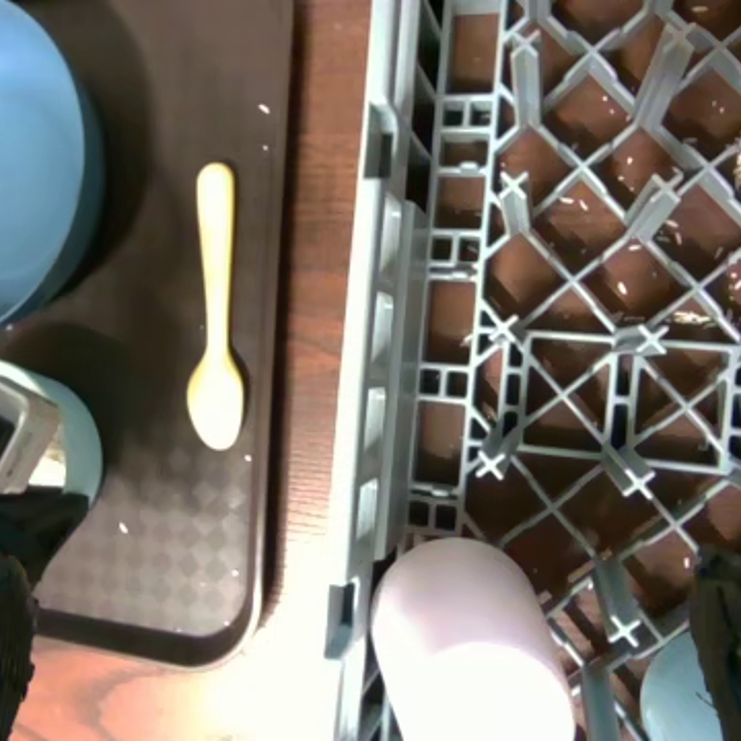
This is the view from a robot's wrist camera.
the spoon @ <215, 394> distance from fingertips (cm): 29.0
